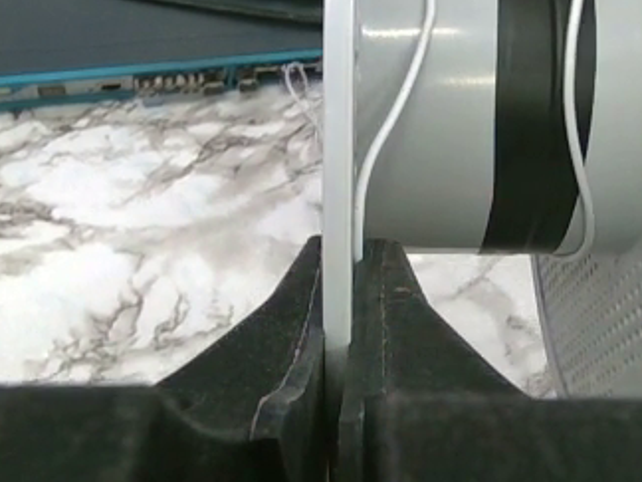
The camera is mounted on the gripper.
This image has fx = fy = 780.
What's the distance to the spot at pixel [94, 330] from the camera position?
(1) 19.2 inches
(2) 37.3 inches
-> 1
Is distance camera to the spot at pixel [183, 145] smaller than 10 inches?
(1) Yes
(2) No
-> 2
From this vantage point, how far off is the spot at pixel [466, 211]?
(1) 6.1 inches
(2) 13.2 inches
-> 1
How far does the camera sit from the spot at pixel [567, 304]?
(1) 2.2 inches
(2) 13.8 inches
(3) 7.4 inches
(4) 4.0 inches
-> 3
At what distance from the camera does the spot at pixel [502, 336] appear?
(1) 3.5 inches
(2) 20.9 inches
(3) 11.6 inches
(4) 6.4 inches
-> 2
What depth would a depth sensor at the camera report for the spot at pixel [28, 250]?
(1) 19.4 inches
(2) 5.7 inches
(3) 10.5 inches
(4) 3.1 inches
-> 1
